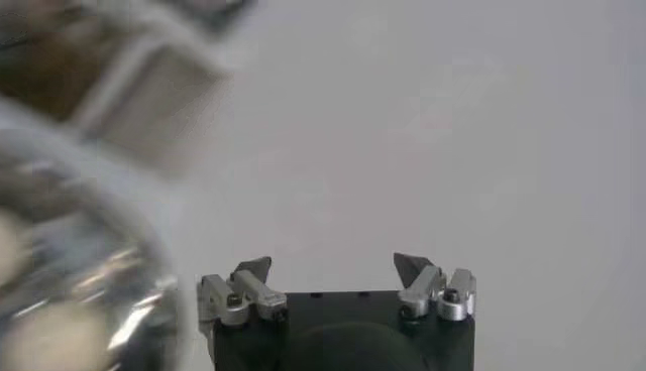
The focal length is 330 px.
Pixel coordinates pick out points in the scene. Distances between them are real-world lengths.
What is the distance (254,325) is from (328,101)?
0.31 meters

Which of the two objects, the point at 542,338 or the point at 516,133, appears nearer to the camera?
the point at 542,338

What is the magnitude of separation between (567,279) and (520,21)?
11.54 inches

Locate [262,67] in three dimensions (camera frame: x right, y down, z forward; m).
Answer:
(-0.078, -0.156, 0.415)

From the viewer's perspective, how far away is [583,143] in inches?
13.29

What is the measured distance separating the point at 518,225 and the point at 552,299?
0.246 ft

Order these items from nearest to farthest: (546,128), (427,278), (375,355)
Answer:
1. (375,355)
2. (427,278)
3. (546,128)

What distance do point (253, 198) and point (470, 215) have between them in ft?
0.78

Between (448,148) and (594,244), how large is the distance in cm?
16.8

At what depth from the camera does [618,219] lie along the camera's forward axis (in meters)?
0.32

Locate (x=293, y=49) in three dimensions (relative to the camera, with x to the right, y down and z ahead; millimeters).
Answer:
(-40, -178, 416)

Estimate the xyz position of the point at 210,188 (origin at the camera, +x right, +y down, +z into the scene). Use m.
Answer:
(-0.132, -0.004, 0.383)

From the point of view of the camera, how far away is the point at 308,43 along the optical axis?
0.42 metres

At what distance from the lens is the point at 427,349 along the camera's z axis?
125 millimetres

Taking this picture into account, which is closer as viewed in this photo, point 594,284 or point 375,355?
point 375,355

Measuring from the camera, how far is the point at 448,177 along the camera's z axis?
0.37 meters

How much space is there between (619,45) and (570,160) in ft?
0.46

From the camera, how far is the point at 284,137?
400 millimetres

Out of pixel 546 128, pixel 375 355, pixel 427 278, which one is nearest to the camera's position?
pixel 375 355

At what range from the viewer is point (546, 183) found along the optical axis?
0.34 meters

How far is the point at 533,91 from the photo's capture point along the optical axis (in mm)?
357

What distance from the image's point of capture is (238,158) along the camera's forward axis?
393 mm
